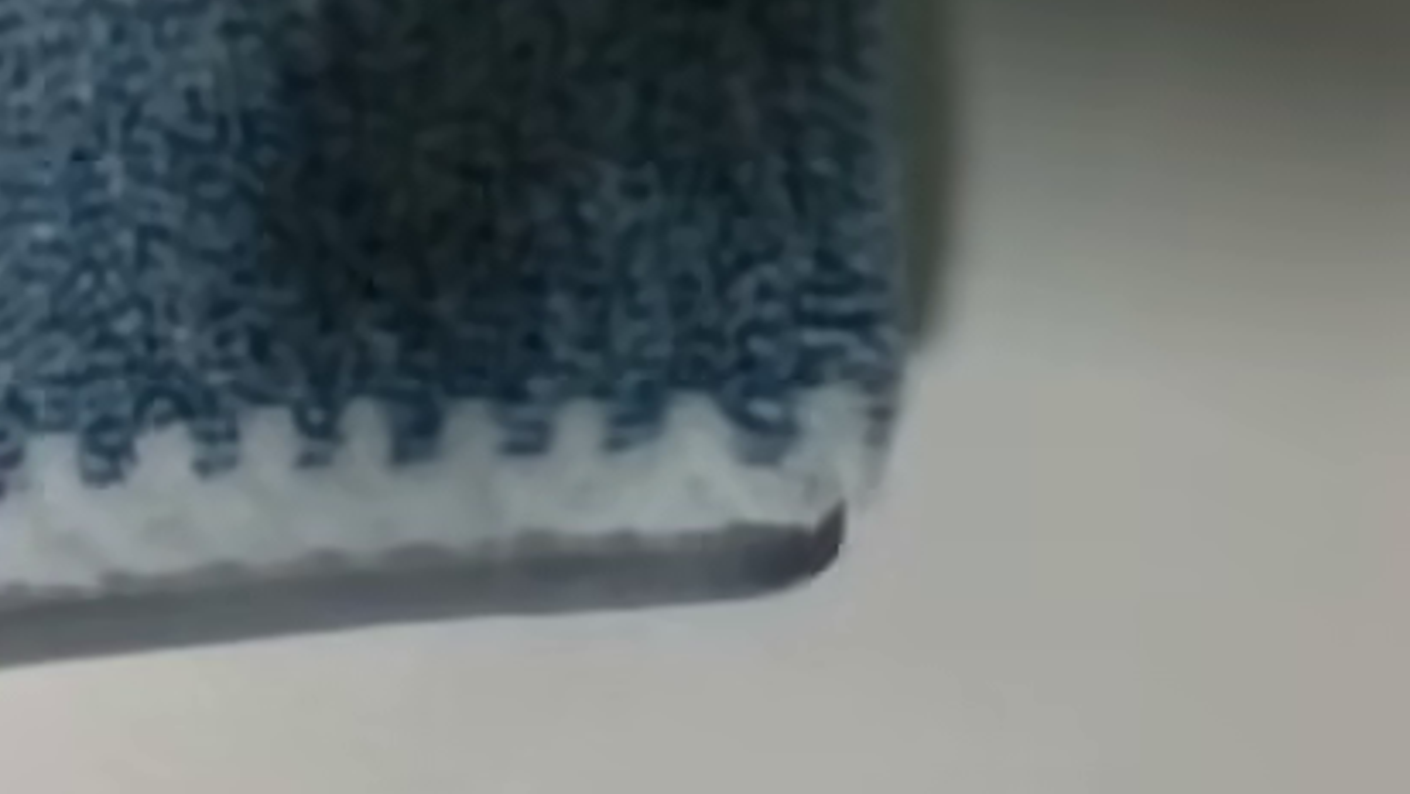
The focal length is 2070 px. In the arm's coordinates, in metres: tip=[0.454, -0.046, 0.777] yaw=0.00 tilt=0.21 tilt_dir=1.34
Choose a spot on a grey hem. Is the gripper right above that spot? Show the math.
Grey hem: pixel (395, 580)
Where the gripper would land: (743, 452)
Error right in the image ≈ -0.026 m
Error up in the image ≈ -0.011 m
Image right, in the arm's axes = (cos(yaw), sin(yaw)) = (cos(0.00), sin(0.00)) = (1.000, 0.000)
Image up, in the arm's axes = (-sin(yaw), cos(yaw)) = (0.000, 1.000)
Move = error right × image right + error up × image up = -0.026 × (1.000, 0.000) + (-0.011) × (0.000, 1.000) = (-0.026, -0.011) m
Target = tip + move = (0.454, -0.046) + (-0.026, -0.011) = (0.428, -0.057) m
Length of the move = √((-0.026)² + (-0.011)²) = 0.028 m
Lined up (within 0.02 m)? 0.028 ≥ 0.02, so no
